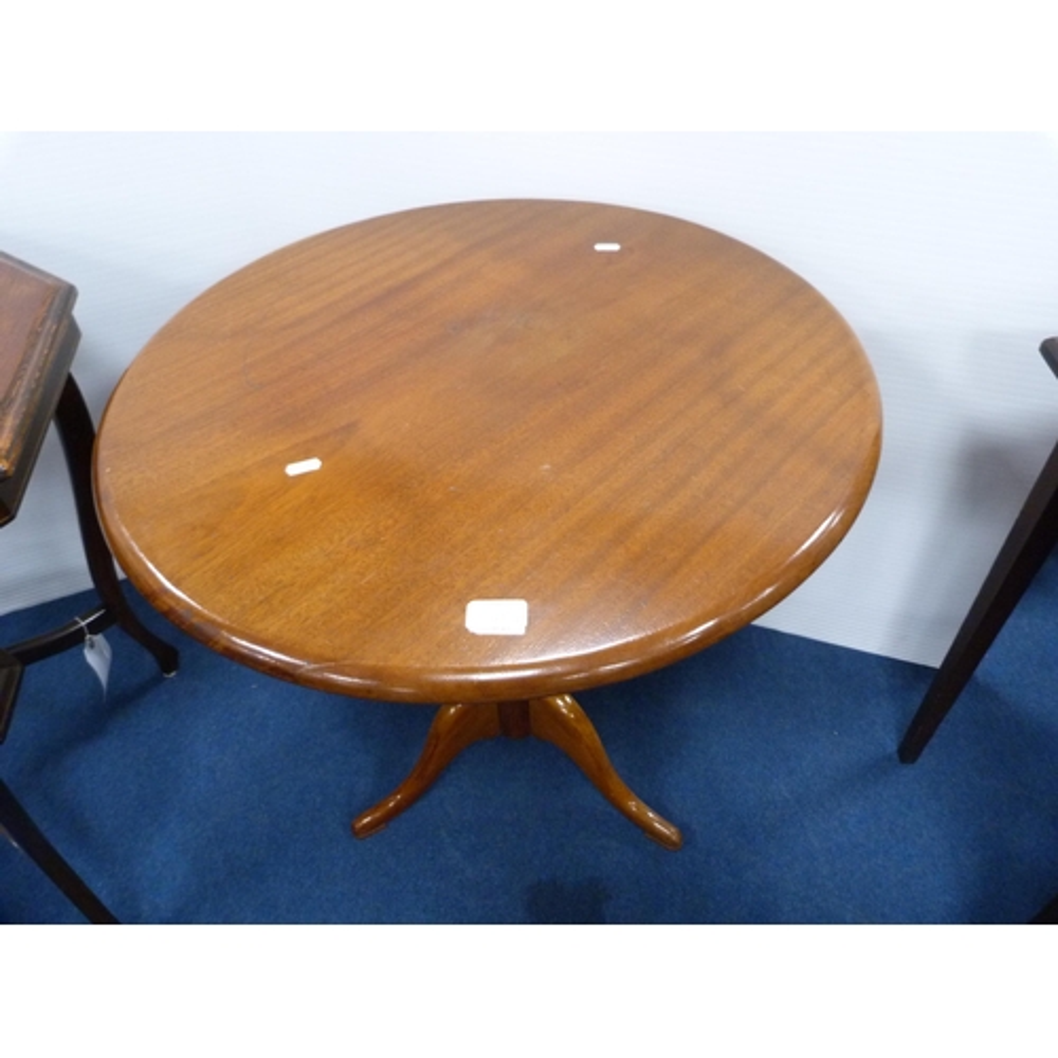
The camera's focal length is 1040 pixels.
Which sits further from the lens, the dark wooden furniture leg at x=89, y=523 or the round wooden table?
the dark wooden furniture leg
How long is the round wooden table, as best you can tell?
0.662 m
